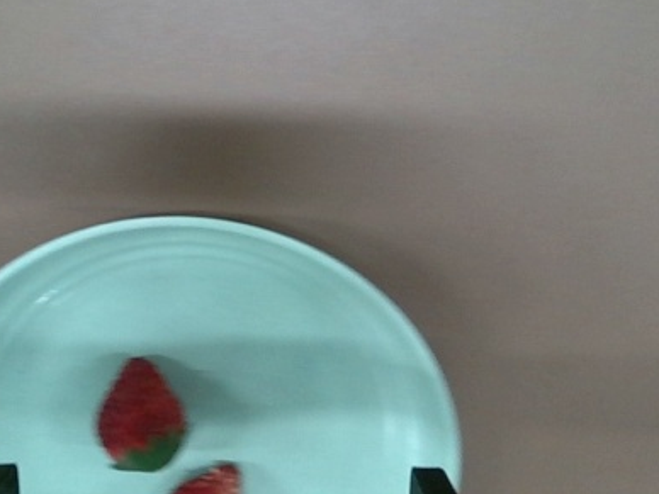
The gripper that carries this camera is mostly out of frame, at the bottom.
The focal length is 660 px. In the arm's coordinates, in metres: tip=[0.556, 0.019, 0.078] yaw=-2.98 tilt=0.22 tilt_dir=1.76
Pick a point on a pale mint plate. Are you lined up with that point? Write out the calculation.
Pale mint plate: pixel (304, 377)
Where the gripper would land: (228, 331)
Error right in the image ≈ 0.028 m
Error up in the image ≈ -0.020 m
Image right, in the arm's axes = (cos(yaw), sin(yaw)) = (cos(-2.98), sin(-2.98)) = (-0.987, -0.161)
Image up, in the arm's axes = (-sin(yaw), cos(yaw)) = (0.161, -0.987)
Move = error right × image right + error up × image up = 0.028 × (-0.987, -0.161) + (-0.020) × (0.161, -0.987) = (-0.031, 0.015) m
Goal = tip + move = (0.556, 0.019) + (-0.031, 0.015) = (0.525, 0.034) m
Length of the move = √((-0.031)² + 0.015²) = 0.034 m
Lined up (within 0.02 m)? 0.034 ≥ 0.02, so no
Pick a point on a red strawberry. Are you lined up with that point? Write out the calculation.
Red strawberry: pixel (141, 418)
Where the gripper would land: (228, 331)
Error right in the image ≈ -0.030 m
Error up in the image ≈ -0.021 m
Image right, in the arm's axes = (cos(yaw), sin(yaw)) = (cos(-2.98), sin(-2.98)) = (-0.987, -0.161)
Image up, in the arm's axes = (-sin(yaw), cos(yaw)) = (0.161, -0.987)
Move = error right × image right + error up × image up = -0.030 × (-0.987, -0.161) + (-0.021) × (0.161, -0.987) = (0.026, 0.026) m
Goal = tip + move = (0.556, 0.019) + (0.026, 0.026) = (0.582, 0.045) m
Length of the move = √(0.026² + 0.026²) = 0.037 m
Lined up (within 0.02 m)? 0.037 ≥ 0.02, so no
